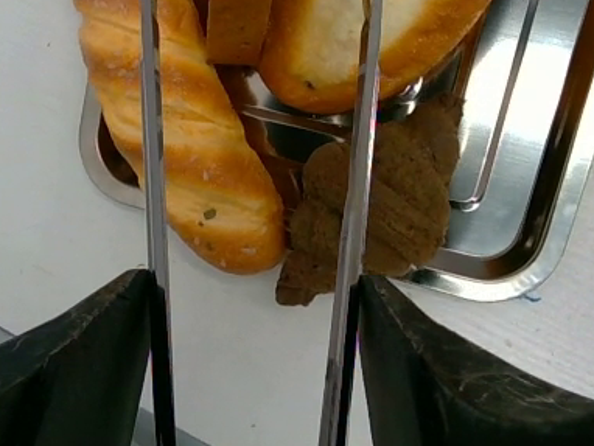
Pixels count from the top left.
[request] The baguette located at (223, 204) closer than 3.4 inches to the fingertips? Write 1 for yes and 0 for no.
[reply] 0
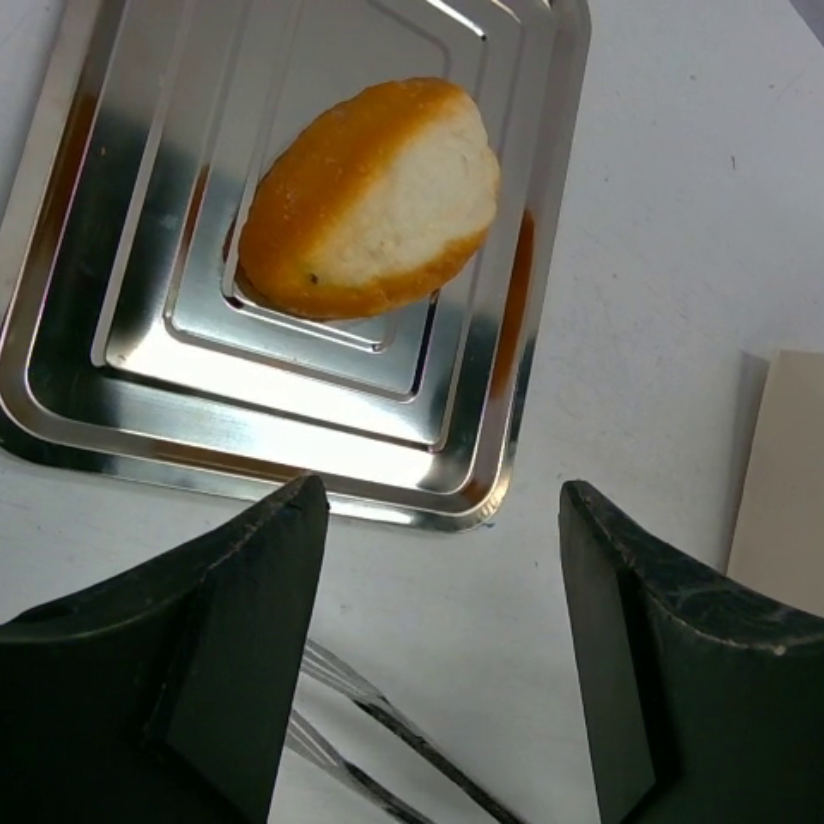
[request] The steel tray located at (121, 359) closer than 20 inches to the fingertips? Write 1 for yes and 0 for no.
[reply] 1
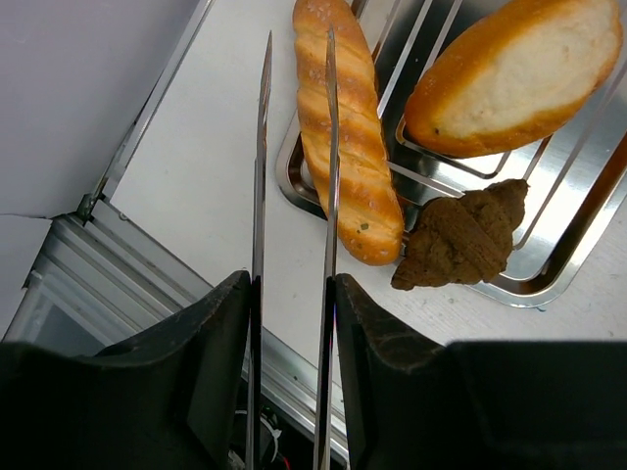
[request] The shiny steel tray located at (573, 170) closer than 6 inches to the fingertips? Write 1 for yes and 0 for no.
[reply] 0
